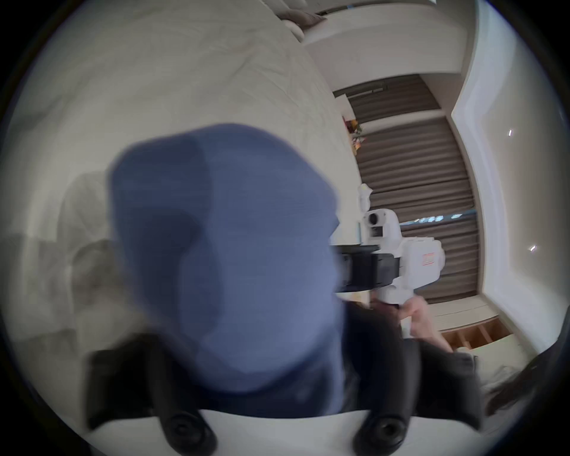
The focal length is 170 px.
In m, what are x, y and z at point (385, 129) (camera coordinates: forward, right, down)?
(2.398, 1.850, -1.829)

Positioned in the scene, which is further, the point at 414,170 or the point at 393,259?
the point at 414,170

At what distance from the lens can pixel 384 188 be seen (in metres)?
2.521

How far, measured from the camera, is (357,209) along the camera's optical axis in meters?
0.578

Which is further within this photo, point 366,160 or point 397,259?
point 366,160

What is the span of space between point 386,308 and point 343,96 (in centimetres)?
204.9

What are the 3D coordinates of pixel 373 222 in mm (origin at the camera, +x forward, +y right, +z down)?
(201, 115, -8)

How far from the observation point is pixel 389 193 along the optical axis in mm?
2470

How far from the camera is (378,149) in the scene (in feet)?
8.243

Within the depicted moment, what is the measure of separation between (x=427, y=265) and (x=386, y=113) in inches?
138.73

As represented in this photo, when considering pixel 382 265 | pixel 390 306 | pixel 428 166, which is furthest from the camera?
pixel 428 166

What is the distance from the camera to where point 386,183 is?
248.8cm

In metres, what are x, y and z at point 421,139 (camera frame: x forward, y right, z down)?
(2.051, 2.405, -1.574)

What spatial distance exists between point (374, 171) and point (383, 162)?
0.775ft

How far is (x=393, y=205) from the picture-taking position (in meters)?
2.452

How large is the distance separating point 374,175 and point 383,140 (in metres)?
0.712

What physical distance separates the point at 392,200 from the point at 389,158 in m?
0.751

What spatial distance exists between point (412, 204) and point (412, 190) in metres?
0.246

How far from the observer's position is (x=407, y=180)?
2.292 m

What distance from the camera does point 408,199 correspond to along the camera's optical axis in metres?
2.299

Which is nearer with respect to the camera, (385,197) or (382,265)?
(382,265)

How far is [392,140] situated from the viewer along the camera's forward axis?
2349mm

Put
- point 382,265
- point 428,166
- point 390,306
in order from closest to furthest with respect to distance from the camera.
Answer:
point 382,265, point 390,306, point 428,166
